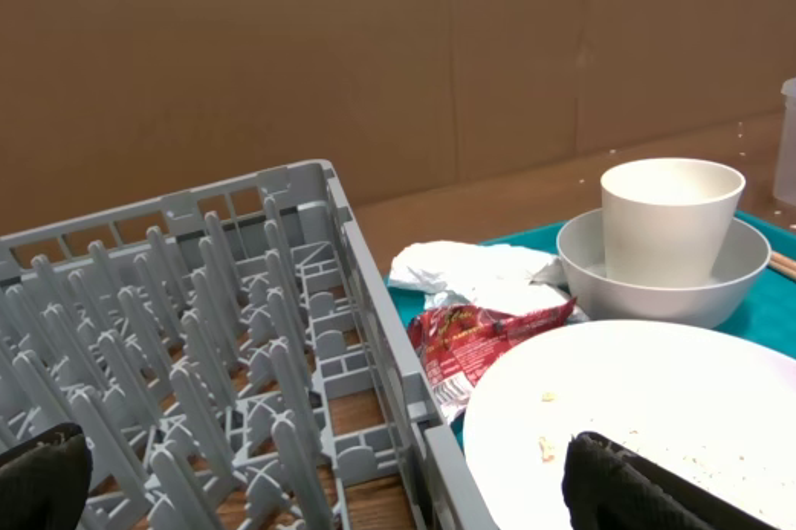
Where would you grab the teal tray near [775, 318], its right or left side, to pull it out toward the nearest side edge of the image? right
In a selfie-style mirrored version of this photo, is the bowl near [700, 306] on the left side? yes
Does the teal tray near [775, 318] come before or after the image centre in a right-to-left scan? before
